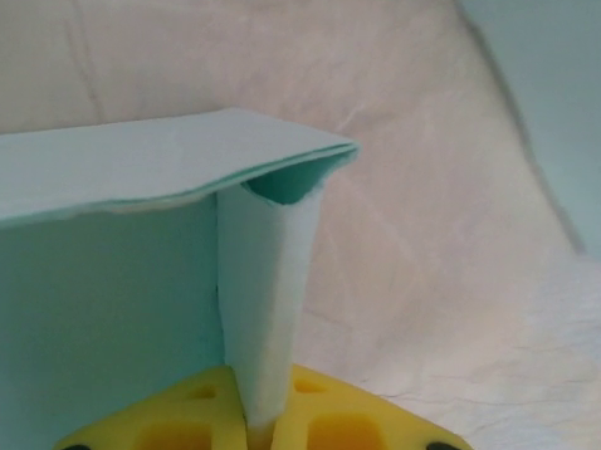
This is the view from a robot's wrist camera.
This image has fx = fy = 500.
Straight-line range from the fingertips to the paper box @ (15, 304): 4.5 centimetres.
